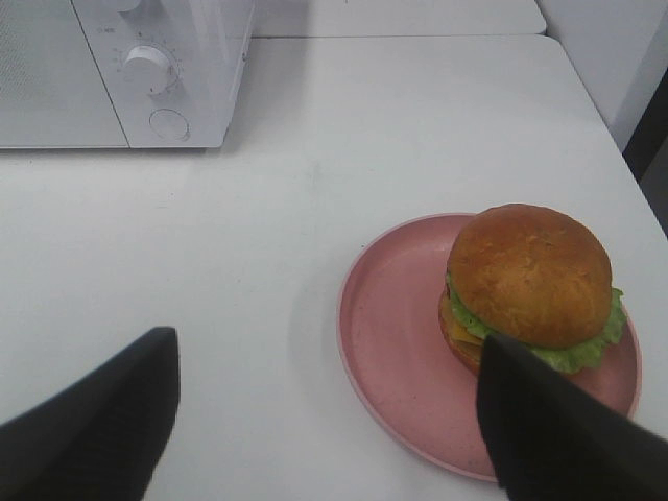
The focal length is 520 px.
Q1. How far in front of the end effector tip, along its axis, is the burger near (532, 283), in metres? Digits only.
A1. 0.17

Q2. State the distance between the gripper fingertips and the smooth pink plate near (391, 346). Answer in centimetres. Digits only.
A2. 27

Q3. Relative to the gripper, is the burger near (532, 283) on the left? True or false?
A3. false

